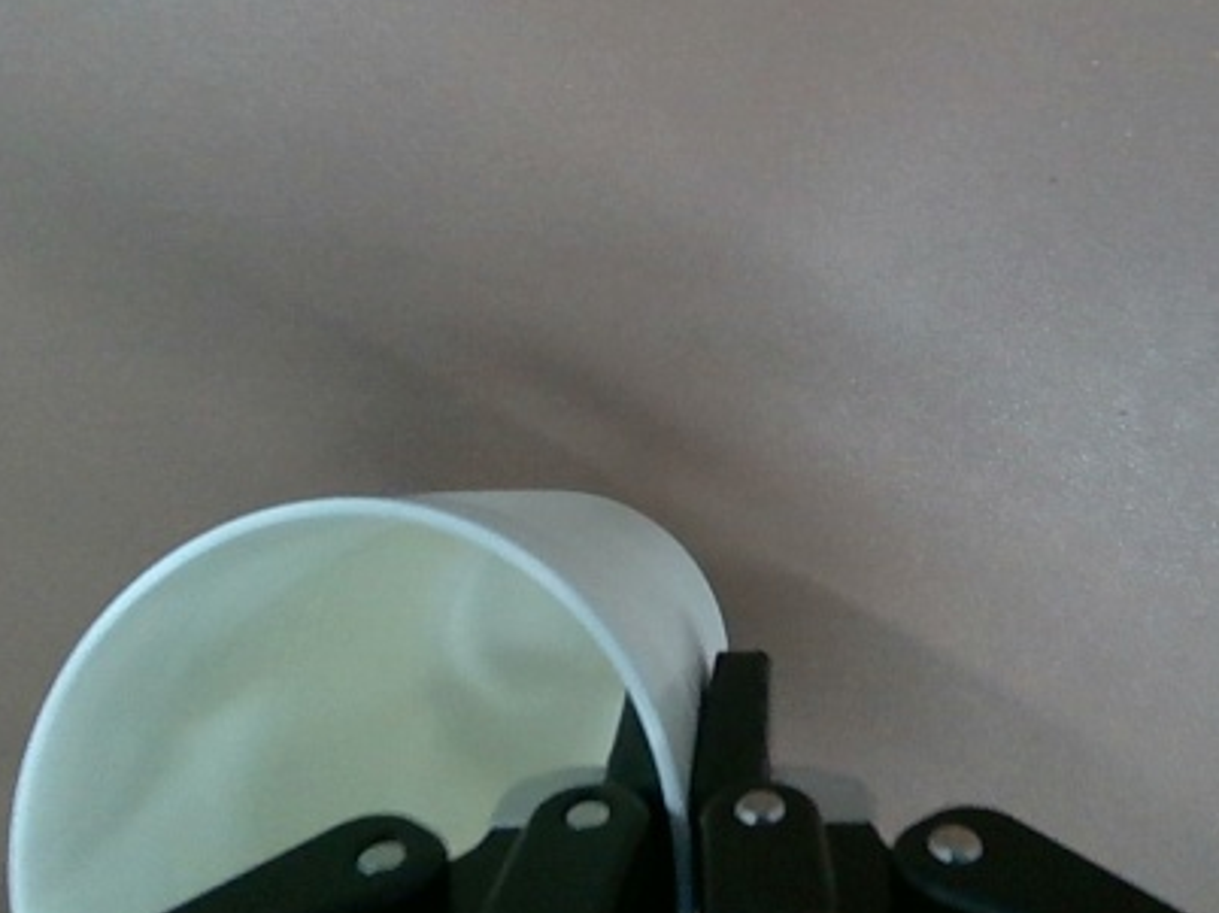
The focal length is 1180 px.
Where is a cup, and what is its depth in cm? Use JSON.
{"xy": [335, 659], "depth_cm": 18.2}
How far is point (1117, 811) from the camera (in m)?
0.233
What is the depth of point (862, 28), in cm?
24.6
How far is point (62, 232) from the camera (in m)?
0.250
